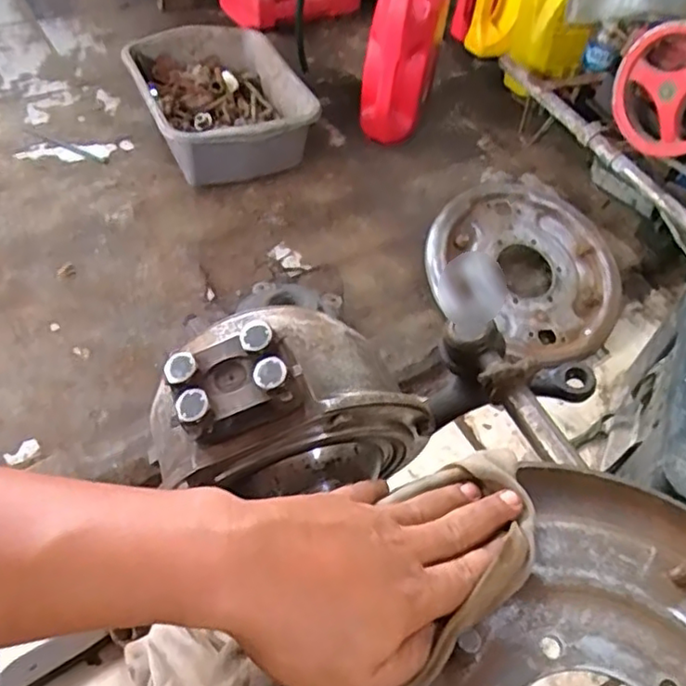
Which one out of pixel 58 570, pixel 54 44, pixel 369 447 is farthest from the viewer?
pixel 54 44

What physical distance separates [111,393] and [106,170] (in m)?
0.41

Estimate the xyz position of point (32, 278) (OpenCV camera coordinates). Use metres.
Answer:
(-0.430, -0.088, 0.896)

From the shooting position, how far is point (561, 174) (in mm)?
1126

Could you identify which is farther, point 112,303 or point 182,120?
point 182,120

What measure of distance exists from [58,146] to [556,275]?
0.82 metres

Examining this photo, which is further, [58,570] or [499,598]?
[499,598]

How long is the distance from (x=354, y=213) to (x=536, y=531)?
0.77 metres

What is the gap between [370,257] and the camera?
3.212ft

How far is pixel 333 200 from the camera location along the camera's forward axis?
3.450ft

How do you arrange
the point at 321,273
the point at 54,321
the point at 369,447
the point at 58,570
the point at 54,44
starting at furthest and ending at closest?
the point at 54,44 > the point at 321,273 > the point at 54,321 > the point at 369,447 > the point at 58,570

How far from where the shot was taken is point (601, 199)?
107.4cm

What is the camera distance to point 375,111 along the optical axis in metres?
1.11

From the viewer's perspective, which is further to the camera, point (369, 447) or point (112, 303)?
point (112, 303)

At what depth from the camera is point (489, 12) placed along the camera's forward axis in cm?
120.4

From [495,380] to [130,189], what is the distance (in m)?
0.79

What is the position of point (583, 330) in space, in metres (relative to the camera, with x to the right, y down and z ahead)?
(0.343, -0.018, 0.913)

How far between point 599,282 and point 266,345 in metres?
0.72

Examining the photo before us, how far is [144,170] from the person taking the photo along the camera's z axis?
1.06 m

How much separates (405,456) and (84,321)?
1.872ft

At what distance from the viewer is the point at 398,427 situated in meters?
0.41

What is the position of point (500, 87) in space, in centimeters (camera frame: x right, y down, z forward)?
(31.4, -50.7, 128.7)

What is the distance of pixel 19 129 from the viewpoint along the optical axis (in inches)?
42.54
